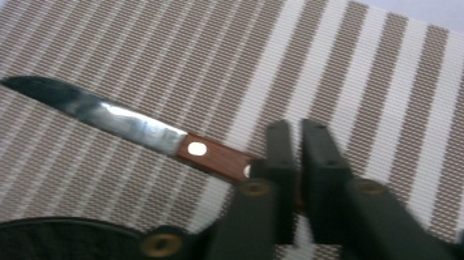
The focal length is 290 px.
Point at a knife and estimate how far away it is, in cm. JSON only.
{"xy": [220, 161], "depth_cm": 12.6}
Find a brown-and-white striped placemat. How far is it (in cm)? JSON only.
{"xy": [230, 51], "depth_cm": 15.2}
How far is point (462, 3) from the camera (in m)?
0.160
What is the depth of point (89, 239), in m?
0.106
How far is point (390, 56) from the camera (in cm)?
15.0
